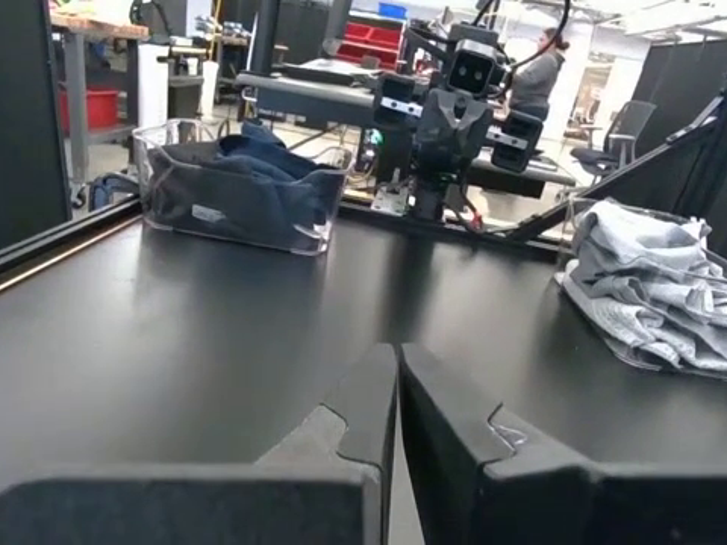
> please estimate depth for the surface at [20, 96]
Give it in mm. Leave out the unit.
1677
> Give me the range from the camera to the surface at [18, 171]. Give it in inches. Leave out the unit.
69
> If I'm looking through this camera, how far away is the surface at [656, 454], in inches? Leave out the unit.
15
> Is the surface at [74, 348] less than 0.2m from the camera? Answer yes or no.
no
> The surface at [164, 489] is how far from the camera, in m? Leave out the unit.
0.03
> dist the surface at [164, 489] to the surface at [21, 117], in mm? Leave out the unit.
2135
